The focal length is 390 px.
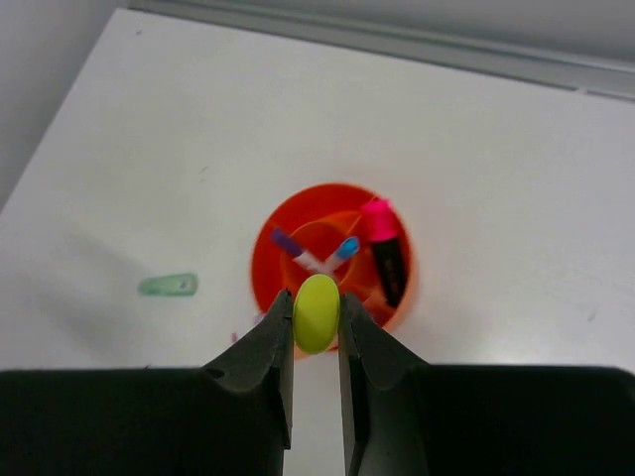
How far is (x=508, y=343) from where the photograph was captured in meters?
0.363

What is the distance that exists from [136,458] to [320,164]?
1.510 ft

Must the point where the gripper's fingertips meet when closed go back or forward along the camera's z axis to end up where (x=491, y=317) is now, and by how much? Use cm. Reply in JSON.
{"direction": "forward", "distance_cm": 22.4}

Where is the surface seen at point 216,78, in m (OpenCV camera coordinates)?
(-0.158, -0.240, 0.568)

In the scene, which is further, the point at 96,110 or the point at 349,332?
the point at 96,110

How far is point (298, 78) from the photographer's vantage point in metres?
0.521

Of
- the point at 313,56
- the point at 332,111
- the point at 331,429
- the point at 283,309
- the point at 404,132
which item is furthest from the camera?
the point at 313,56

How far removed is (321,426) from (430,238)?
0.224 m

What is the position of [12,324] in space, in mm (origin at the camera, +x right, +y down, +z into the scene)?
(-462, 121, 571)

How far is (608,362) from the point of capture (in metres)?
0.335

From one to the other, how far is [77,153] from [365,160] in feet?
1.564

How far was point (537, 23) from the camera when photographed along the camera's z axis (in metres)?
0.427

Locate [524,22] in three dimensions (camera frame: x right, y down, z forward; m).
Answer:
(0.224, -0.248, 0.433)

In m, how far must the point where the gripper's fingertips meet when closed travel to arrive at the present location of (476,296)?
0.280

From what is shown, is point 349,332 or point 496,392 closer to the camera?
point 496,392

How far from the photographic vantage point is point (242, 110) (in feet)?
1.762

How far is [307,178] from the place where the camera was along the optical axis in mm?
477

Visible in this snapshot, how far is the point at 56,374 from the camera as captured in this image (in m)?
0.035

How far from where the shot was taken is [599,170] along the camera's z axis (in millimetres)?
376

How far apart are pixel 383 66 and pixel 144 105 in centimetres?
37.3

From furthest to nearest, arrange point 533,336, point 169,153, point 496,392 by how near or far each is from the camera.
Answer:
point 169,153 → point 533,336 → point 496,392

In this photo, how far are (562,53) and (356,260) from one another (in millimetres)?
350

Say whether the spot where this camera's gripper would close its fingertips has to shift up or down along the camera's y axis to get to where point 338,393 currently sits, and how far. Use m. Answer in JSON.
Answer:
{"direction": "down", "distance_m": 0.133}

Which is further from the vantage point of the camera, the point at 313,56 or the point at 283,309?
the point at 313,56

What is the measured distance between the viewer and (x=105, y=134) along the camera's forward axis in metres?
0.612

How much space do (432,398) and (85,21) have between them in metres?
0.949

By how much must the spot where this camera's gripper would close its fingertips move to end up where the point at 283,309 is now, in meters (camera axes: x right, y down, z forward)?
(-0.010, -0.001, -0.028)
